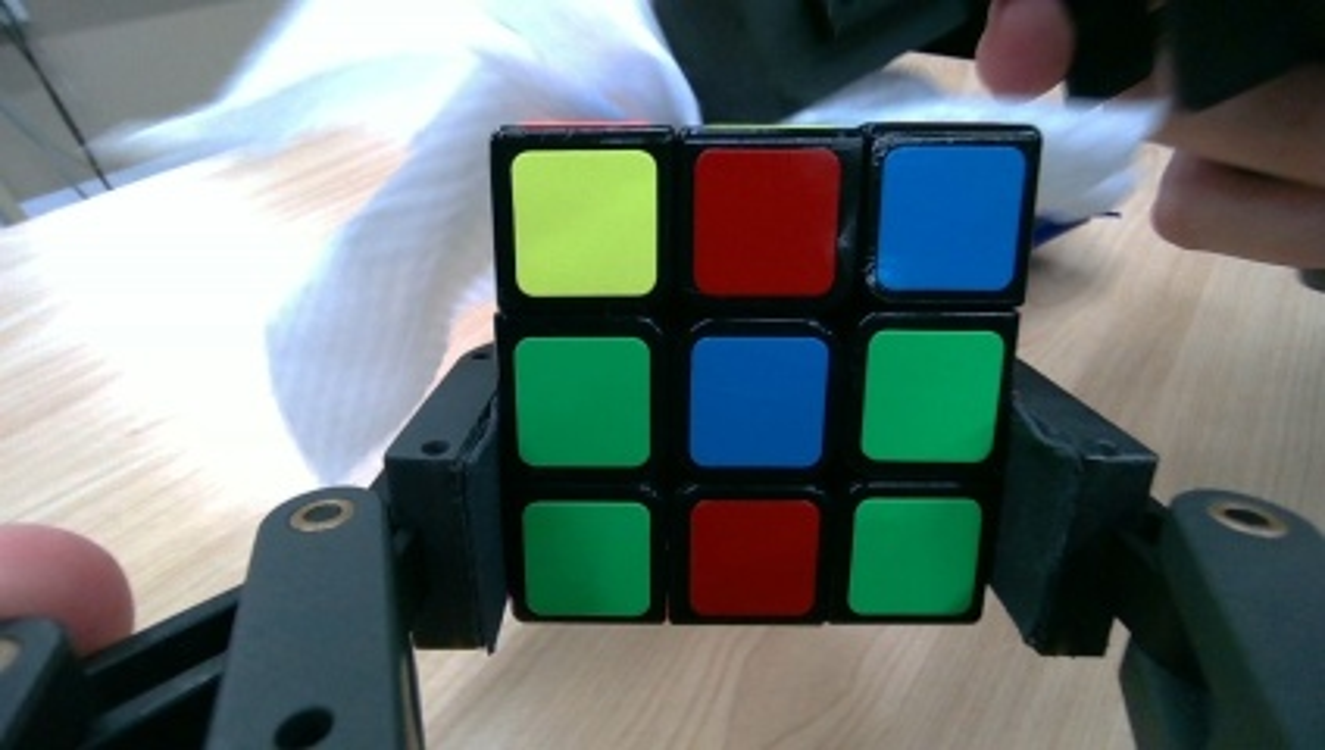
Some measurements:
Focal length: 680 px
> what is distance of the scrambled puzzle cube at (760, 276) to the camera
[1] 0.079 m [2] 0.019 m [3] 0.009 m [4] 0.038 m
1
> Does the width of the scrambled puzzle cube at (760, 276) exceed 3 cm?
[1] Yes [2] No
1
